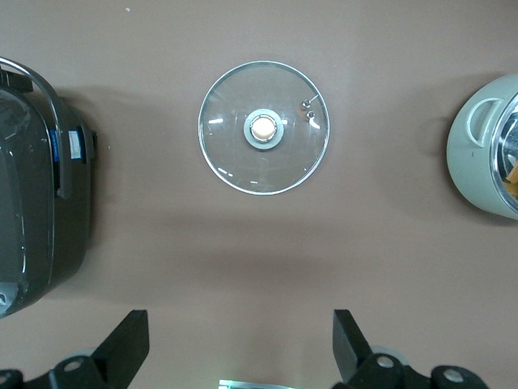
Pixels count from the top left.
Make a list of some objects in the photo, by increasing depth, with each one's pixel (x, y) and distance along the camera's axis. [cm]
1. black rice cooker: [47, 152]; 44.2 cm
2. glass pot lid: [264, 126]; 52.0 cm

